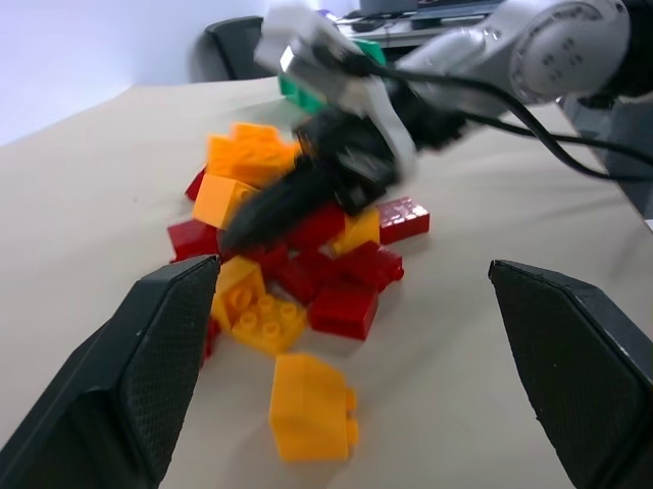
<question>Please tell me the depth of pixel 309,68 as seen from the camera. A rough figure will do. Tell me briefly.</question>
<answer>The range from the camera to pixel 309,68 is 8 inches.</answer>
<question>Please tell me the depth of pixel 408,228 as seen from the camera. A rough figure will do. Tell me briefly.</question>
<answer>The range from the camera to pixel 408,228 is 12 inches.</answer>
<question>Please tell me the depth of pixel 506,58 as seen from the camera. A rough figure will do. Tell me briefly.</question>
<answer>The range from the camera to pixel 506,58 is 9 inches.</answer>
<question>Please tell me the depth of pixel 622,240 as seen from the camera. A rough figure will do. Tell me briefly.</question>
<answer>The range from the camera to pixel 622,240 is 11 inches.</answer>
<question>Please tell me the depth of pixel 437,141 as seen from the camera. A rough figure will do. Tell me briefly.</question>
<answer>The range from the camera to pixel 437,141 is 10 inches.</answer>
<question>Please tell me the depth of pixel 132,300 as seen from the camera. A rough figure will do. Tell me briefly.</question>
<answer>The range from the camera to pixel 132,300 is 3 inches.</answer>
